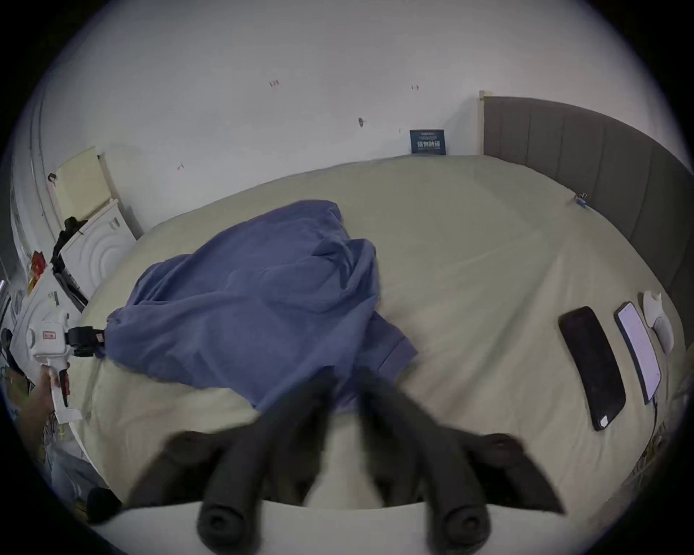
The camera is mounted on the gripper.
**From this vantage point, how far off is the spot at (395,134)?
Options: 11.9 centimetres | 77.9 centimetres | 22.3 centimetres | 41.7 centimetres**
77.9 centimetres

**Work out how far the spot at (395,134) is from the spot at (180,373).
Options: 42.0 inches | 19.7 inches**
42.0 inches

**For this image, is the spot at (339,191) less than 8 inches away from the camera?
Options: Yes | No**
No

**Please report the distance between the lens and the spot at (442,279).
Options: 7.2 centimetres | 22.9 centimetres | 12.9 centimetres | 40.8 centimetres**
22.9 centimetres

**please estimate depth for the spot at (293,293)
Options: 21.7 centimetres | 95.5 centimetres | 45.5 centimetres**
21.7 centimetres

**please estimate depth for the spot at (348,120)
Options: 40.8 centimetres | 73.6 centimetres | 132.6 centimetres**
73.6 centimetres

